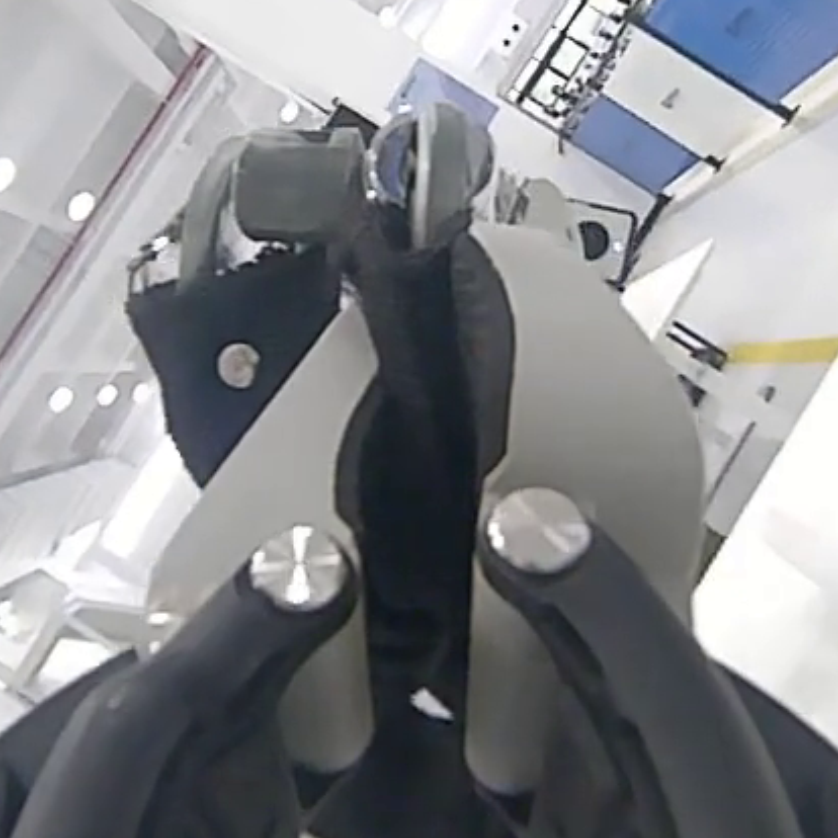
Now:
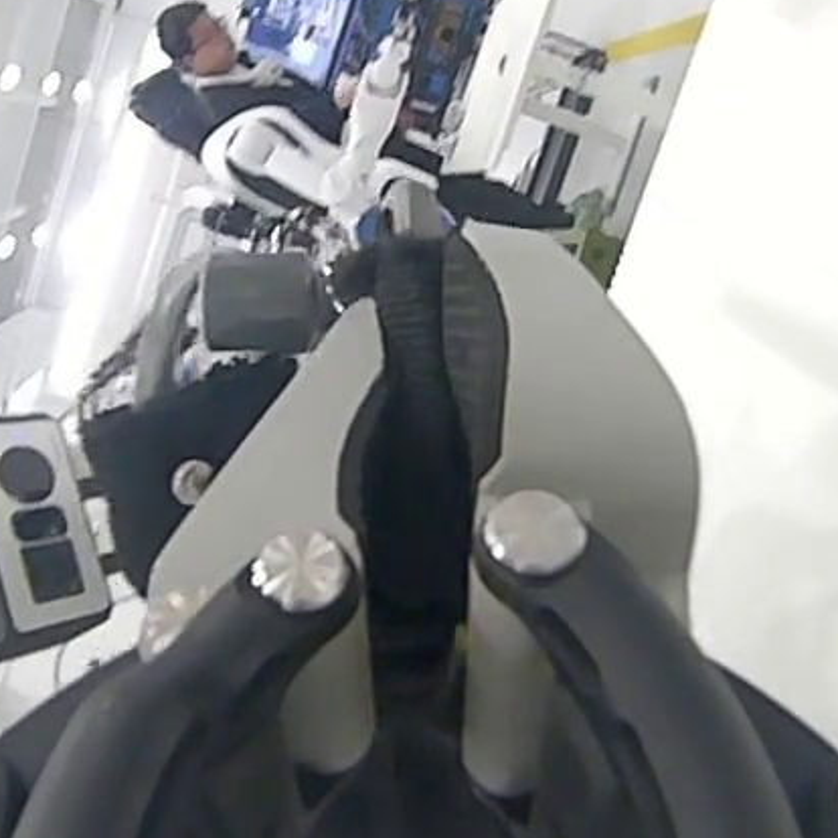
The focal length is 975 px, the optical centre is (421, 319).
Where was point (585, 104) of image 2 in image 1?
[697, 396]
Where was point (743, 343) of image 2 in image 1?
[836, 668]
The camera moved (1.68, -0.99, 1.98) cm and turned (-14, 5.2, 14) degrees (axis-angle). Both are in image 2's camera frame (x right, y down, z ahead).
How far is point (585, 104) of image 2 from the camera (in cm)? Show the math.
Match in image 1: (697, 396)
Lens distortion: small
Corrected for the turn = (697, 396) rotated by (14, -5.2, -14) degrees = (589, 101)
Disparity in x = 589 − 585 = 4 px, too small to triangulate
Estimated depth ≈ 339.2 cm
